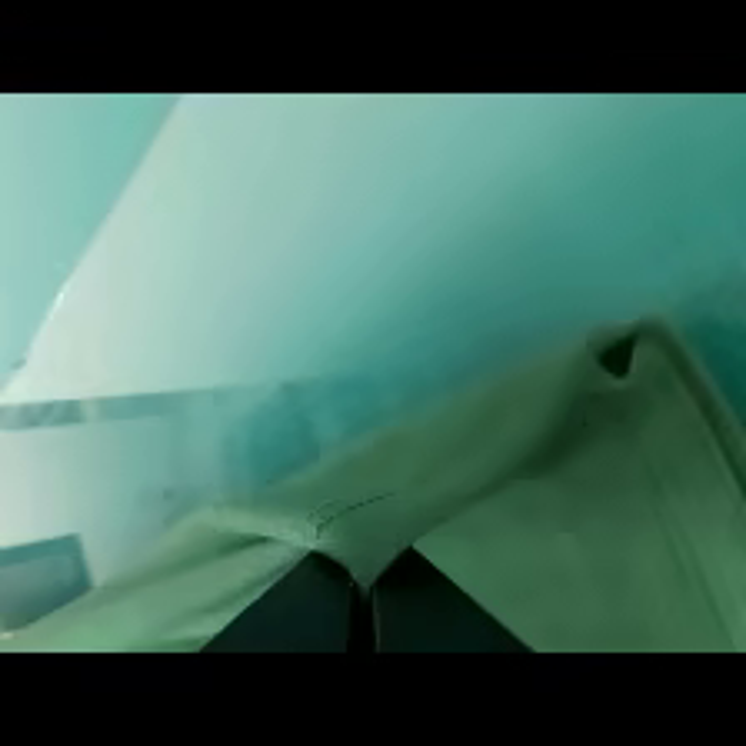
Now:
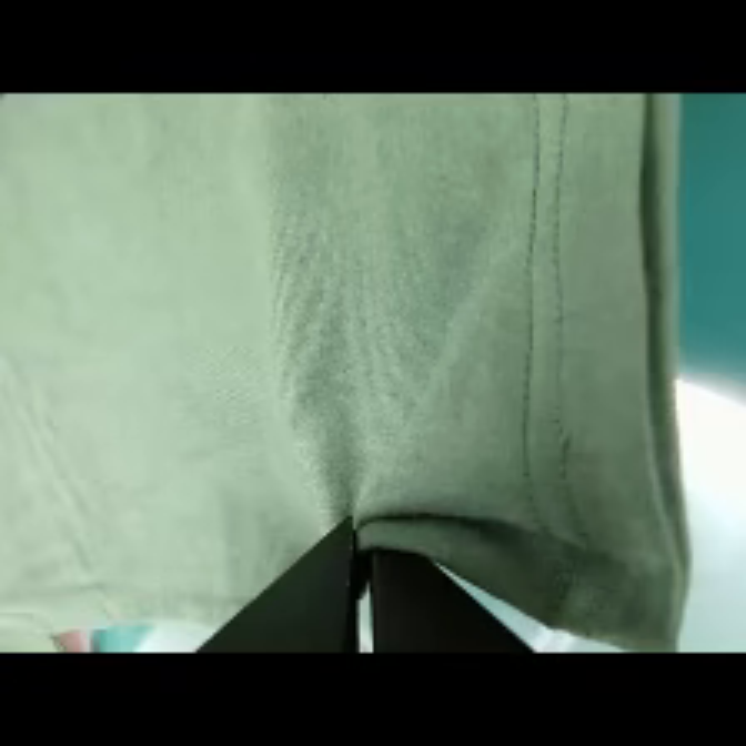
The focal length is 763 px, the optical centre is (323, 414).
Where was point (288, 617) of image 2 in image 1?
on the gripper
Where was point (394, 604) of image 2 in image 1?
on the gripper
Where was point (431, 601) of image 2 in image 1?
on the gripper
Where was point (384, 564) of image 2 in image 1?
on the gripper
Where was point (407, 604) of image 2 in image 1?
on the gripper
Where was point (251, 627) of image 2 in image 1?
on the gripper
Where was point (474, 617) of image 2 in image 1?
on the gripper
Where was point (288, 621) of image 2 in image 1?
on the gripper
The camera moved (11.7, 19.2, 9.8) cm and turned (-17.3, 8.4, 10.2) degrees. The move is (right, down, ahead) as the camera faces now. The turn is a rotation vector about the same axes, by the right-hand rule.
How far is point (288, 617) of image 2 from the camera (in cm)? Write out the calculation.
Match in image 1: it moves with the camera, so can't triangulate
Depth ≈ 11.7 cm
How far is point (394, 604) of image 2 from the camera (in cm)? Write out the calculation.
Match in image 1: it moves with the camera, so can't triangulate
Depth ≈ 12.3 cm
